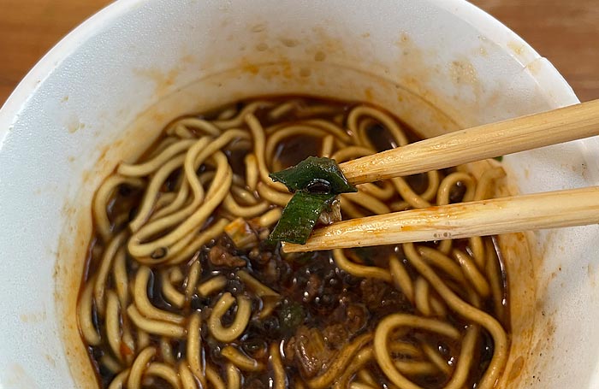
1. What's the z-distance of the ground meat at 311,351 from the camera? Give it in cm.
Roughly 17.9 cm.
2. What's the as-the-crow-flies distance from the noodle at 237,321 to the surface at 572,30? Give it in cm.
Roughly 11.4 cm.
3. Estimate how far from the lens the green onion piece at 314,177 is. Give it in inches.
Roughly 6.7 in.
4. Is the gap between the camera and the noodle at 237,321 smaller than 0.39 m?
Yes.
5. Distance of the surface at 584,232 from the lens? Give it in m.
Roughly 0.158 m.
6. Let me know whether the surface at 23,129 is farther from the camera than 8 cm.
Yes.
